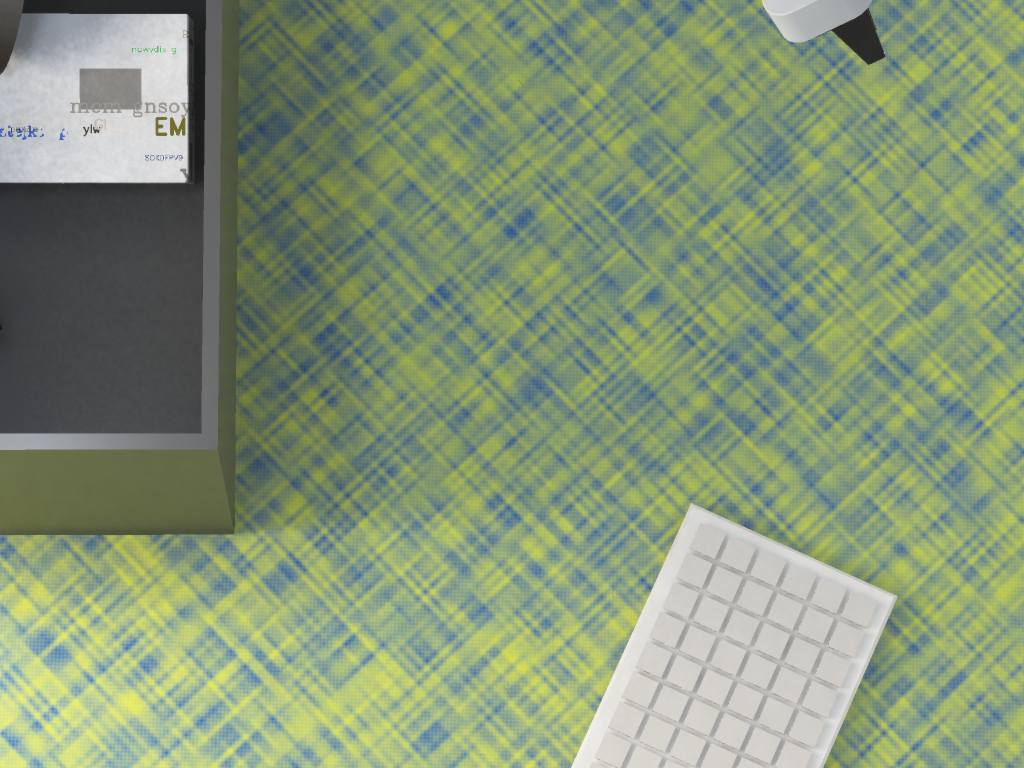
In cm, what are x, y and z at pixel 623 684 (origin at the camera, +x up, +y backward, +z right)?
(-17.1, -202.9, 6.3)

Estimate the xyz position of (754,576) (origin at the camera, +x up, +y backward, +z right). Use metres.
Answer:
(-0.110, -2.044, 0.139)

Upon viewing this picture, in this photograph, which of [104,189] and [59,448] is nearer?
[59,448]

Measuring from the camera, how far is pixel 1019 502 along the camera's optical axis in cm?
207.8

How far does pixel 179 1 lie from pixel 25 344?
0.23 m

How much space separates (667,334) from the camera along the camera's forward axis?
2095mm

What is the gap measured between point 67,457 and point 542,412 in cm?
33.5

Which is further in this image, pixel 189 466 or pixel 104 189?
pixel 104 189

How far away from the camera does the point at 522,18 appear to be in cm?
213.9

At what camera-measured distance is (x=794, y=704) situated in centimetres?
203.0

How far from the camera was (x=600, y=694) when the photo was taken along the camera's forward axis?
2.04 meters

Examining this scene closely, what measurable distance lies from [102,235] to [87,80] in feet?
0.34

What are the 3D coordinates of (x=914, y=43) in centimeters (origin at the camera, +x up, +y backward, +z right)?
(20.5, -214.4, 24.2)

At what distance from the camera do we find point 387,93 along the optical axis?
6.970 ft

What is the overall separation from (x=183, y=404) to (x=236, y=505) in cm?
6.7

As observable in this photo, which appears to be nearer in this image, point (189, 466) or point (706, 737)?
point (189, 466)

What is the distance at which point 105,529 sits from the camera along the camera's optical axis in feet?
6.69

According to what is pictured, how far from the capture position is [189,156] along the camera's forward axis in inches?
80.61

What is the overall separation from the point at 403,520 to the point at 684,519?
0.532 feet

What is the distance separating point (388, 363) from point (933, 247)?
1.084 ft

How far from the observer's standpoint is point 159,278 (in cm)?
208.9
